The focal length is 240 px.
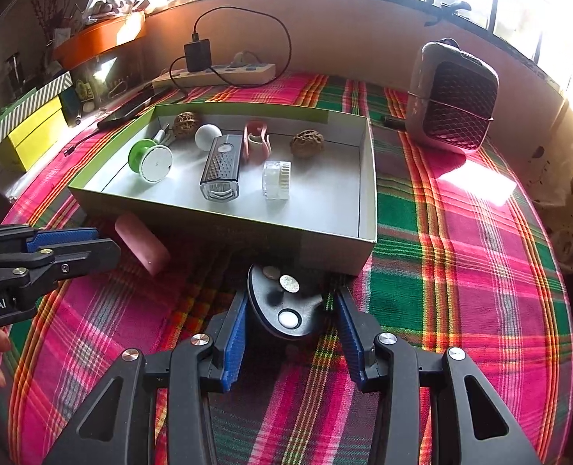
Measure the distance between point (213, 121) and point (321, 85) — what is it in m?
0.241

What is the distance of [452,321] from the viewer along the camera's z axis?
0.384 ft

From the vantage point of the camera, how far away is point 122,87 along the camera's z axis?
41.8cm

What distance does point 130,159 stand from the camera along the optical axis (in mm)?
176

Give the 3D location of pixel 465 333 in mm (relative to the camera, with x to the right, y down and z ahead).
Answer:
(114, 64, 111)

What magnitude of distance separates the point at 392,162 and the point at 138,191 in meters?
0.242

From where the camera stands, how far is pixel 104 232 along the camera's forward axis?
156 mm

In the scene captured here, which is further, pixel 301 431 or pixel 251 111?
pixel 251 111

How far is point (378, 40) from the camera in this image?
32.8 cm

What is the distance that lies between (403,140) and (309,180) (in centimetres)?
15.4

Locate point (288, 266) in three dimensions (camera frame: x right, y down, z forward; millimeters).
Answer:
(1, 18, 129)

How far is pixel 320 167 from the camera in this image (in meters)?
0.201

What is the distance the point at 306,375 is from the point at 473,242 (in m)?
0.168

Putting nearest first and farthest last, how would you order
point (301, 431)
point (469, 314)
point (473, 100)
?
point (301, 431) → point (469, 314) → point (473, 100)

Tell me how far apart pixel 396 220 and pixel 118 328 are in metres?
0.207

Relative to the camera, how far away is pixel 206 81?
1.199 ft

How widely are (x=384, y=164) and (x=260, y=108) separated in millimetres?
133

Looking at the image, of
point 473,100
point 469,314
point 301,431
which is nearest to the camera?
point 301,431

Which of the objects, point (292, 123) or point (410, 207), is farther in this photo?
point (292, 123)

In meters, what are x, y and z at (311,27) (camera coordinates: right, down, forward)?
(0.047, -0.409, 0.345)

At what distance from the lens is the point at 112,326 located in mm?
112

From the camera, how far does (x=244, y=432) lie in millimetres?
84

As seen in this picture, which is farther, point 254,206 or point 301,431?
point 254,206
